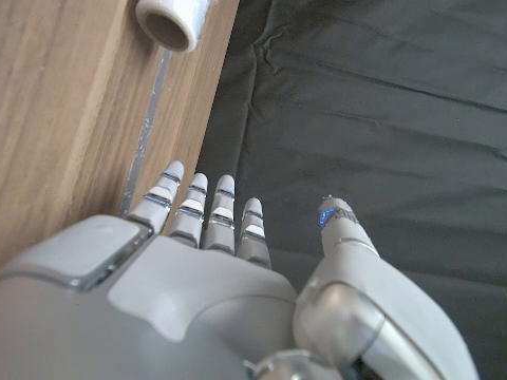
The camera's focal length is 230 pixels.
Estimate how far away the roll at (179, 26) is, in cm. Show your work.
Physical size ≈ 4.6 cm
Opposite edges: (141, 26), (203, 26)
Size in the image = 203 − 141 = 62 px
Distance from the camera = focal length × physical size ÷ size in the image = 230 × 4.6 ÷ 62 = 17.1 cm
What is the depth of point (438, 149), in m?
0.520
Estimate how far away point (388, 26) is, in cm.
52.2
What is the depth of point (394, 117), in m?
0.516
